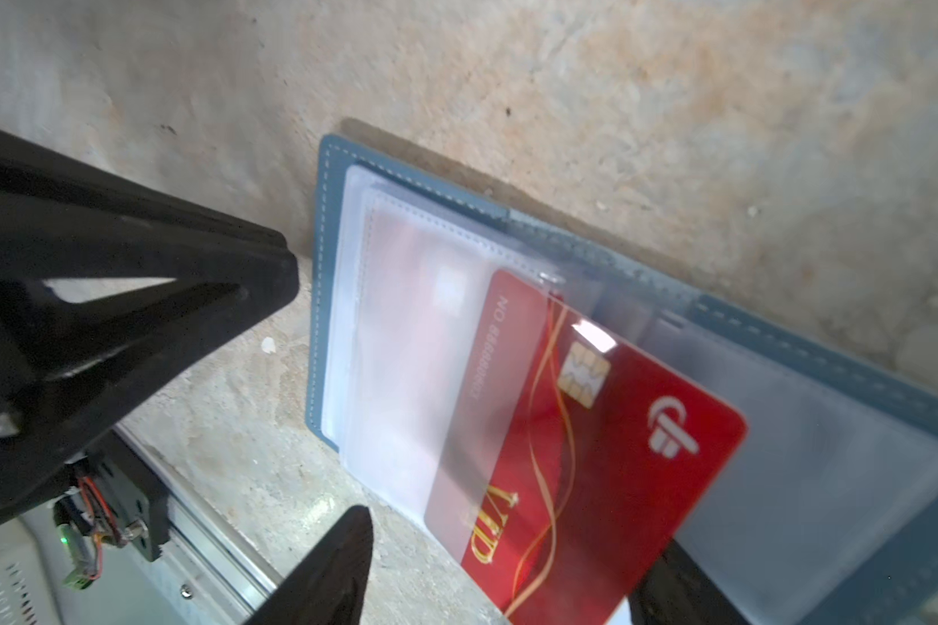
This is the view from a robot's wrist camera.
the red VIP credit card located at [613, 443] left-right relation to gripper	right
